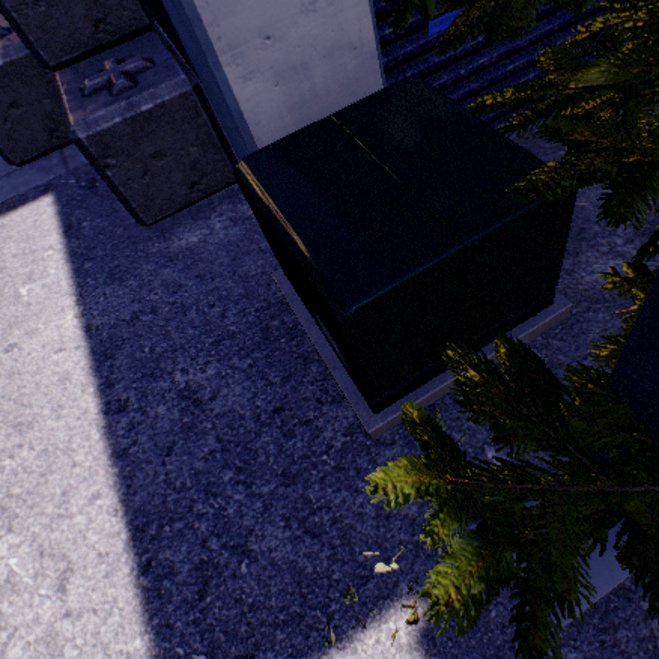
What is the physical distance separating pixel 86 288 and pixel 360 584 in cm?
327

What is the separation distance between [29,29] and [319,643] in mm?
4611

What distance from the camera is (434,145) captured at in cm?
245

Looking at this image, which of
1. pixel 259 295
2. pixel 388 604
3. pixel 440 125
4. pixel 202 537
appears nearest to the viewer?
pixel 388 604

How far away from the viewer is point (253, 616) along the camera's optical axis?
99.4 inches

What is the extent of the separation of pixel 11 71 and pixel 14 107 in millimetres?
342

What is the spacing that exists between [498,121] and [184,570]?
13.2 ft

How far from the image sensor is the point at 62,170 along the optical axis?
17.9 ft

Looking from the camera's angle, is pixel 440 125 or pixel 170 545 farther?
pixel 170 545

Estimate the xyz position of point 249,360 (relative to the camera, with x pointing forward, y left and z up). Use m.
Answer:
(3.41, 0.54, -0.21)

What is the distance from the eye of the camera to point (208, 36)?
96.3 inches

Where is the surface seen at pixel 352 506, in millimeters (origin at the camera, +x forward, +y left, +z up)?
(2684, -140, -969)

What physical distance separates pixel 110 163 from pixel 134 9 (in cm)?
135

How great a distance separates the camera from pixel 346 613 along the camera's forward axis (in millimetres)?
2414

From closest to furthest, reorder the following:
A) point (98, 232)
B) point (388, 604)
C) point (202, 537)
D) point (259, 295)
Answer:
point (388, 604) → point (202, 537) → point (259, 295) → point (98, 232)

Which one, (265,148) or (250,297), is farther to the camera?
(250,297)

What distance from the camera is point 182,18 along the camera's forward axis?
2.61 metres

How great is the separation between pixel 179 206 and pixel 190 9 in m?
2.04

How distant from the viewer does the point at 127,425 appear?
3377mm

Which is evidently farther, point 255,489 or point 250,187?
point 255,489

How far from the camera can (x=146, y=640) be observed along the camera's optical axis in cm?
261

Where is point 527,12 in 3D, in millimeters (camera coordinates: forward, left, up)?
(1759, -770, 1230)

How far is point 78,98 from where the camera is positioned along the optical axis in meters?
3.75
